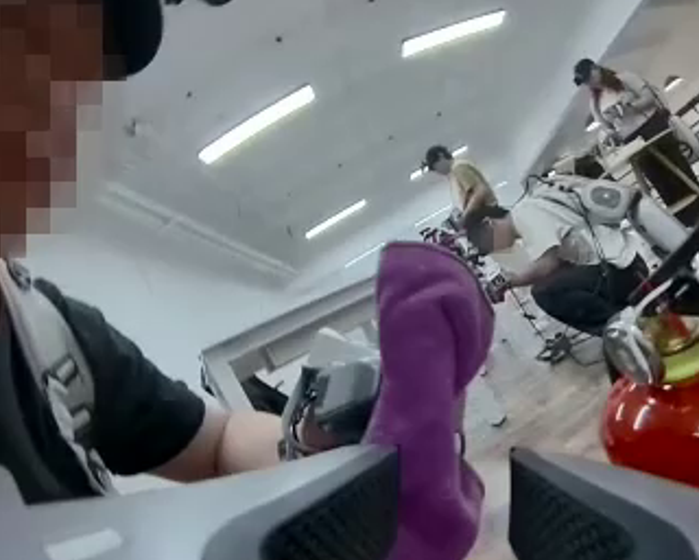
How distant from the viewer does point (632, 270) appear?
907 millimetres

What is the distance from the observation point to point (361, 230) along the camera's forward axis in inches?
251.01

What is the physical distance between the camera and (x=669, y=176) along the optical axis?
1410mm

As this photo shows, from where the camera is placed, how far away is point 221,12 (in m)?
2.58

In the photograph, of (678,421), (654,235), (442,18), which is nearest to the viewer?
(678,421)

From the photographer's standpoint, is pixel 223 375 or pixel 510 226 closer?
pixel 223 375

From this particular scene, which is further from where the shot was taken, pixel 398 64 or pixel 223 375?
pixel 398 64

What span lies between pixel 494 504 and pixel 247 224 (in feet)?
18.99

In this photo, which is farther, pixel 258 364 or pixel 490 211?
pixel 490 211

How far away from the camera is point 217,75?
3.22 m

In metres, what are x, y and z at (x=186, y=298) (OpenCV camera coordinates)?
(-1.964, 0.213, 4.057)

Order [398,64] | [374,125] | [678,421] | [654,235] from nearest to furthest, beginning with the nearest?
[678,421] < [654,235] < [398,64] < [374,125]

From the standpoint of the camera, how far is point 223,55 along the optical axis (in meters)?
3.04

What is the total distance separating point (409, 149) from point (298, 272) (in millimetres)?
3143

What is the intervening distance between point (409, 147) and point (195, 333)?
184.10 inches

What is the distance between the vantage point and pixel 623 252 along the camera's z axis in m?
0.91

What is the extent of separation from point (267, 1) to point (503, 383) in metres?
3.67

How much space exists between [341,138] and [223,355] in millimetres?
4855

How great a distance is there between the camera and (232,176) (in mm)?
4798

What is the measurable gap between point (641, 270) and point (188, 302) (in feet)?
14.28

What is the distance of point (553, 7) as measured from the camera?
10.070ft

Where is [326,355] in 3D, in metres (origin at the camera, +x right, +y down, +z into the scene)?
(-0.020, 0.061, 0.272)

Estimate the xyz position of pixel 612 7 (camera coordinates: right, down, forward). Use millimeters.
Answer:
(2606, -3124, 2251)
